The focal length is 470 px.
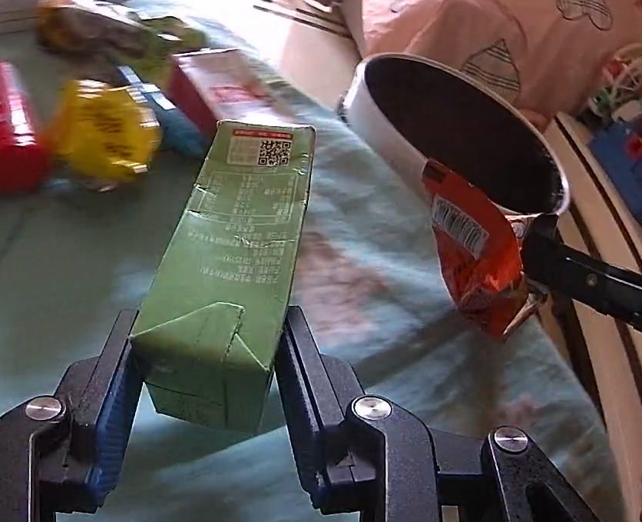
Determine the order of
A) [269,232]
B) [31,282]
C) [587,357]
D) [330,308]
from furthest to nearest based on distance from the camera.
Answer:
[587,357] → [330,308] → [31,282] → [269,232]

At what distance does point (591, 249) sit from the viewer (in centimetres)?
104.9

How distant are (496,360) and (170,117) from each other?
21.0 centimetres

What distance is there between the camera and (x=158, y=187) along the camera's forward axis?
22.5 centimetres

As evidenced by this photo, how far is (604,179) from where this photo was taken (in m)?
1.055

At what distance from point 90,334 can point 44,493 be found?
0.366 feet

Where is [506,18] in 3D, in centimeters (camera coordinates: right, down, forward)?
(56.1, -64.1, 114.1)

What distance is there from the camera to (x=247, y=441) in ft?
0.535

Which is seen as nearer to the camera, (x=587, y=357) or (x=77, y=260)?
(x=77, y=260)

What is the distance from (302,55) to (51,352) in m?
1.588

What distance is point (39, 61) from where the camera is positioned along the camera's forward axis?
0.814 feet

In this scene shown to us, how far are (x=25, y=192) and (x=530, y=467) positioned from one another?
0.220m

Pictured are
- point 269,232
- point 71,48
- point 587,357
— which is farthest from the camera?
point 587,357

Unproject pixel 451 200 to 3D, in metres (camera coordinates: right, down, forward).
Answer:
(0.053, -0.023, 0.185)

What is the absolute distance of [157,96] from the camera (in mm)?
227

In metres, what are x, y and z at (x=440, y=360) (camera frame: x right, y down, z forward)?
(0.059, 0.049, 0.223)

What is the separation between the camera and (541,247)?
0.185 metres

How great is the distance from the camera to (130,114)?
19.9 cm

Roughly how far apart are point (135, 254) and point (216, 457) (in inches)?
3.75

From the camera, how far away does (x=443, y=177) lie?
0.184m

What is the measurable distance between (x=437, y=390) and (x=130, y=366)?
6.24 inches

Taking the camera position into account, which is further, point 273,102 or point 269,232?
point 273,102

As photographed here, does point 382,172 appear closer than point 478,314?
No
